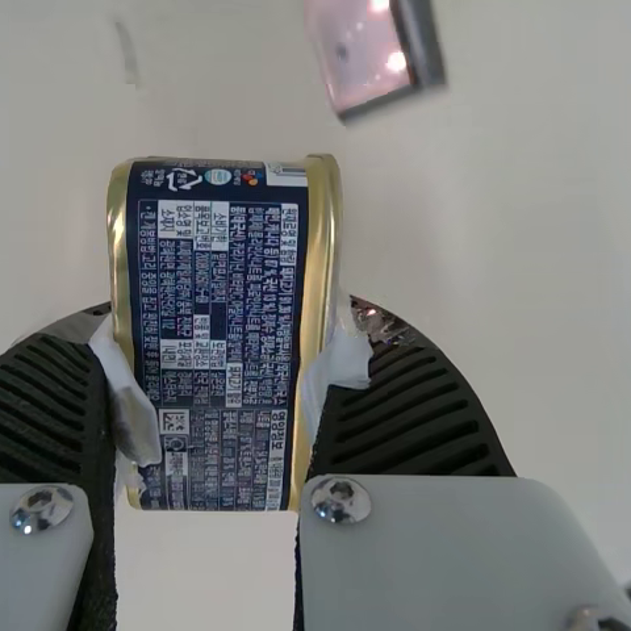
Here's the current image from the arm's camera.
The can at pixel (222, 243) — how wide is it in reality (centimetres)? roughly 4.3 cm
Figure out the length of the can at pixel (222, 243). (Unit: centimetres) roughly 7.7 cm
